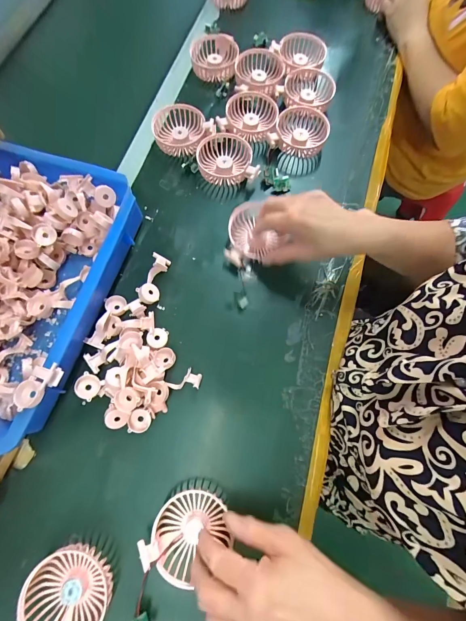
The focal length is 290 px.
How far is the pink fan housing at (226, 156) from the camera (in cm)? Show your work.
Opposite edges: (195, 157), (252, 157)
Actual span: about 9.5 cm
Apparent span = 252 - 195 = 57 px
Depth = focal length * actual span / apparent span = 290 * 9.5 / 57 = 48.3 cm
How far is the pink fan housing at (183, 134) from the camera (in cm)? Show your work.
Opposite edges: (151, 130), (216, 130)
Actual span: about 11.1 cm
Apparent span = 216 - 151 = 65 px
Depth = focal length * actual span / apparent span = 290 * 11.1 / 65 = 49.5 cm
